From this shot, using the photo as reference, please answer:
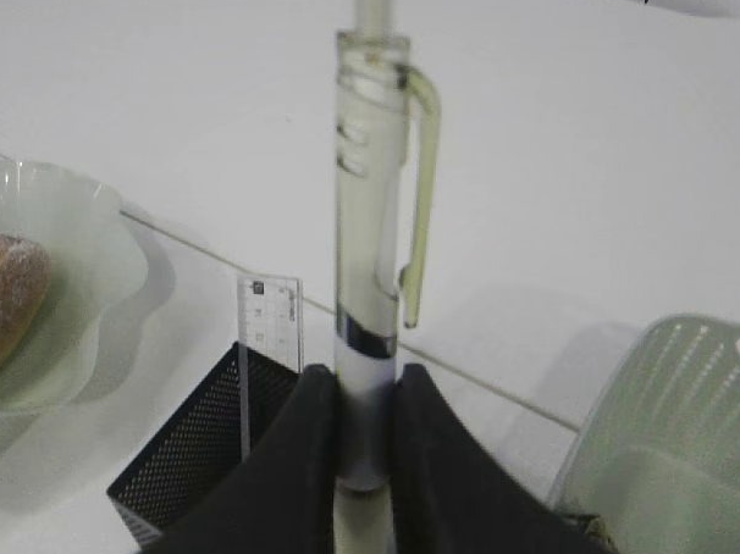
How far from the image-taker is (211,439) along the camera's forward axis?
0.797 ft

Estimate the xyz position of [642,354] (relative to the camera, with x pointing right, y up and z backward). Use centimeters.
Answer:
(12.6, -3.6, -28.0)

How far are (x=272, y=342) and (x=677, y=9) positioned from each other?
0.682 meters

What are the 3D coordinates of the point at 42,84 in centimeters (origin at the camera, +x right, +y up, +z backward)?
(-30.6, 18.0, -55.6)

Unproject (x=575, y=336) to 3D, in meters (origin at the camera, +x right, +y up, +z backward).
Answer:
(0.131, -0.038, -0.387)

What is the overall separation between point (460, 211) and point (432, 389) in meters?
0.365

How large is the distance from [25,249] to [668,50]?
0.621 m

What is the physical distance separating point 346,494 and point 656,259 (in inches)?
14.96

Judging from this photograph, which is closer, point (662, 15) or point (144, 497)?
point (144, 497)

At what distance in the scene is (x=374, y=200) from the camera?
97mm

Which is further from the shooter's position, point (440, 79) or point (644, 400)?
point (440, 79)

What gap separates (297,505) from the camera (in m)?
0.074

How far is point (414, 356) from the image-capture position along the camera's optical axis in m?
0.374

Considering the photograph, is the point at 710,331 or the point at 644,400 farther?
the point at 644,400

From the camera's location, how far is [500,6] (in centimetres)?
68.4

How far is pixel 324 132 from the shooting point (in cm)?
51.9

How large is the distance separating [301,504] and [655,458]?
31.2 centimetres

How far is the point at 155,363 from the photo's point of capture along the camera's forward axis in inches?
14.37

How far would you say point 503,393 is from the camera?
35.9 centimetres

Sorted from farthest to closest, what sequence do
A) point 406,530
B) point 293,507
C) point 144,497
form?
point 144,497, point 406,530, point 293,507

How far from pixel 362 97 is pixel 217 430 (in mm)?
188

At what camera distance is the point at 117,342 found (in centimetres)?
37.4

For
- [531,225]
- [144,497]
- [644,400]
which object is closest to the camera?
[144,497]
